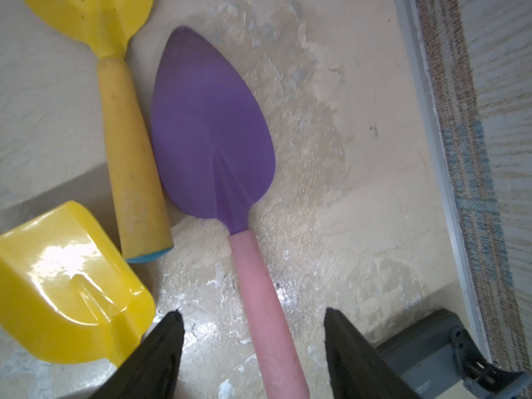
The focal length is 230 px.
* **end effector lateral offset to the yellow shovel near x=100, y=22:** left: 0.09 m
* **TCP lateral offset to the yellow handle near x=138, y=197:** left: 0.06 m
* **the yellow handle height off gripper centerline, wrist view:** up: 0.04 m
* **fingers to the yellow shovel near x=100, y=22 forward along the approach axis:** 0.09 m
